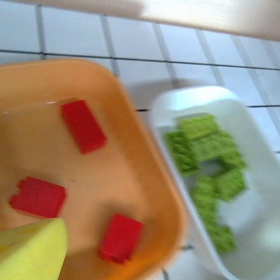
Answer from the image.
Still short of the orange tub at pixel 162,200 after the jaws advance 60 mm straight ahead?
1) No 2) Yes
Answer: 2)
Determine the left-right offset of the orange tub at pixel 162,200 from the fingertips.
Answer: Left 1.1 cm.
